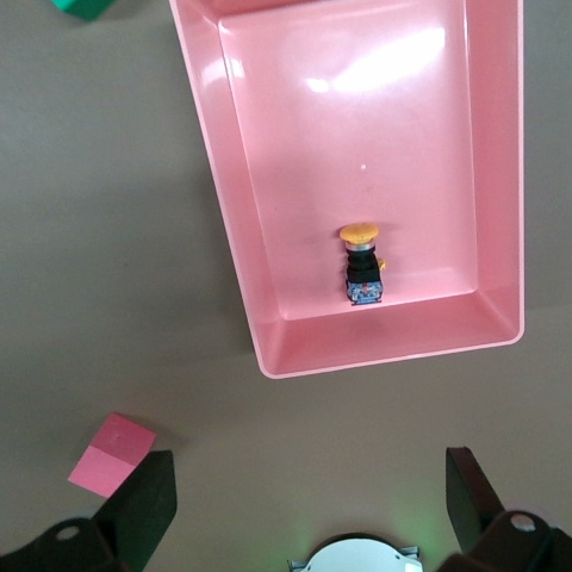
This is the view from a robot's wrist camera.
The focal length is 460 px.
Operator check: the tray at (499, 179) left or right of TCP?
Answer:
Right.
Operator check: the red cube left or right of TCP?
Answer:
Left.
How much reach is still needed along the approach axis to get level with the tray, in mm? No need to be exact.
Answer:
Around 252 millimetres.
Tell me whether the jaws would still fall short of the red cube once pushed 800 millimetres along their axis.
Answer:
Nope.
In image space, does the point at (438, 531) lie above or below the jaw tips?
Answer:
Below.
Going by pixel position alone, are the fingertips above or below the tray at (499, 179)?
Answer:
Below.
